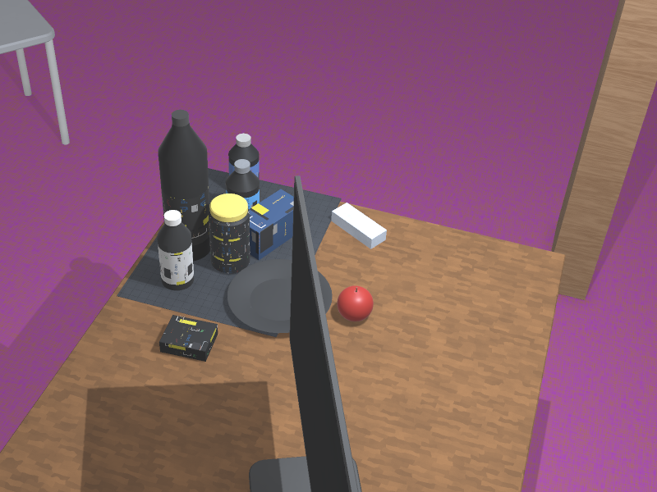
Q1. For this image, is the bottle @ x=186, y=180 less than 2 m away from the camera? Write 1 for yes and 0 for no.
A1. 1

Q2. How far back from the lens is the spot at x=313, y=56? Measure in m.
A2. 4.02

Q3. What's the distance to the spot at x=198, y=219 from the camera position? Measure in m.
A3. 1.75

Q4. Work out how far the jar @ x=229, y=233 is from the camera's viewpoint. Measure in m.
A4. 1.71

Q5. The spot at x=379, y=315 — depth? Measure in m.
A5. 1.72

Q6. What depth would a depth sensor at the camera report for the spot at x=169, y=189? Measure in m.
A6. 1.70

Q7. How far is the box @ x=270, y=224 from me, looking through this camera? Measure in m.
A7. 1.79

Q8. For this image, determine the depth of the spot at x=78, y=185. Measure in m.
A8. 3.29

